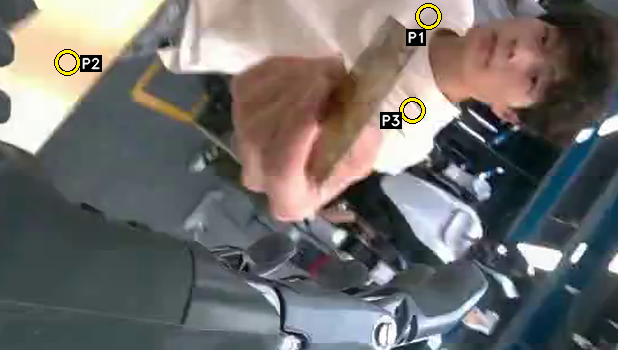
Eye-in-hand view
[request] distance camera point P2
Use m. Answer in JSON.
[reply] {"result_m": 0.532}
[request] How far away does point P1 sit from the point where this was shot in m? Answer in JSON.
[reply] {"result_m": 0.750}
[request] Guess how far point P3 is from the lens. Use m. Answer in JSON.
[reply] {"result_m": 0.776}
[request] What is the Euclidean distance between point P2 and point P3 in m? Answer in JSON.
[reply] {"result_m": 0.480}
